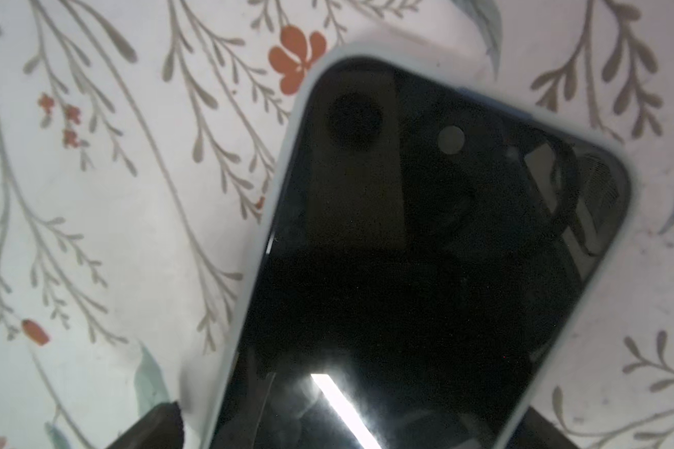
up or down, end-effector frame, gripper line to the floral-print table cover at x=38, y=188, how far
Round it.
Answer: 0.06 meters up
In the approach direction, what's the distance between the fingertips and the floral-print table cover at x=38, y=188? Round it.
Answer: 0.02 meters
Is the floral-print table cover at x=38, y=188 on the left or right of the gripper as seen in the photo?
Answer: left
